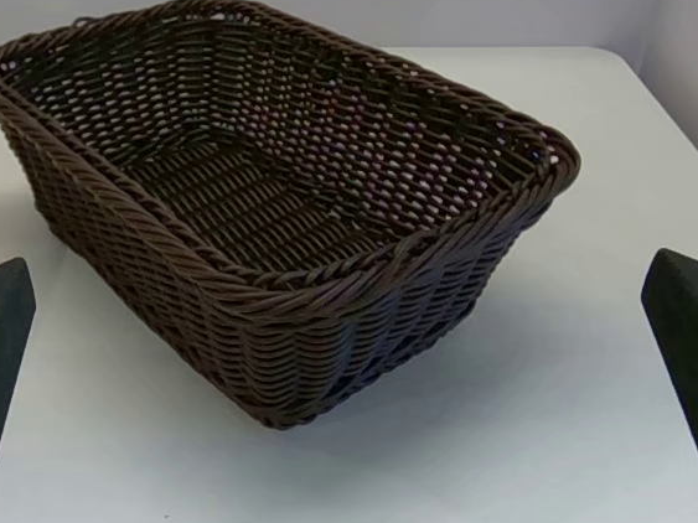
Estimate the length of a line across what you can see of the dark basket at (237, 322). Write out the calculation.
Physical span ~ 19.6 cm
Edges: (123, 301), (345, 36)
Span in pixels = sqrt((345 - 123)**2 + (301 - 36)**2) = 346 px
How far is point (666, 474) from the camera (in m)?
0.339
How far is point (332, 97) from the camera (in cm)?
47.0
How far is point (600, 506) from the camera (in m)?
0.328
